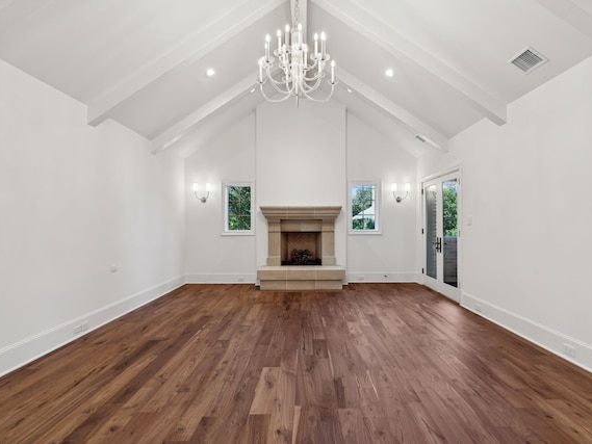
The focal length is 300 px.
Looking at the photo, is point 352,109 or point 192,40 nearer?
point 192,40

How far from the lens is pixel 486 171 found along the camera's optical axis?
4064mm

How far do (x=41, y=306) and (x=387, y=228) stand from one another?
19.1ft

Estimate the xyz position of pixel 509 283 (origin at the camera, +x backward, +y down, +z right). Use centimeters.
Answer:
(-356, 74, 259)

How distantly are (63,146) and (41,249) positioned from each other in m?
1.14

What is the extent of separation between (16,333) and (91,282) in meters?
1.05

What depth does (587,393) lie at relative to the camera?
2136mm

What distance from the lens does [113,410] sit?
80.9 inches

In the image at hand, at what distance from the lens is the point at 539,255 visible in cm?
311

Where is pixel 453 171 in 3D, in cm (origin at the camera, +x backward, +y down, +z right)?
(-500, -86, 266)

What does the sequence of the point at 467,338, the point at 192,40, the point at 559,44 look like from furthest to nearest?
the point at 192,40
the point at 467,338
the point at 559,44

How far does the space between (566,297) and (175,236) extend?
20.0 ft

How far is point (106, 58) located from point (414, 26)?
348 centimetres

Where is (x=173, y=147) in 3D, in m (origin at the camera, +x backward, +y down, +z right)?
(-5.97, -1.46, -2.38)

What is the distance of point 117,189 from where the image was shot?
434 centimetres

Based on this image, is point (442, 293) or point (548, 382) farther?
point (442, 293)

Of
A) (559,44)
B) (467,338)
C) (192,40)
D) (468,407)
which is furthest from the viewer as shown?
(192,40)

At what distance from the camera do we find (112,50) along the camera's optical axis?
3263 millimetres

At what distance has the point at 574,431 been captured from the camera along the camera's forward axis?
1.74 m

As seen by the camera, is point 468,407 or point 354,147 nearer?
point 468,407

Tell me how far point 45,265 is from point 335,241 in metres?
4.86

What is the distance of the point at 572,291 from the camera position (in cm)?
271

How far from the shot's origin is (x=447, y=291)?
17.1 feet
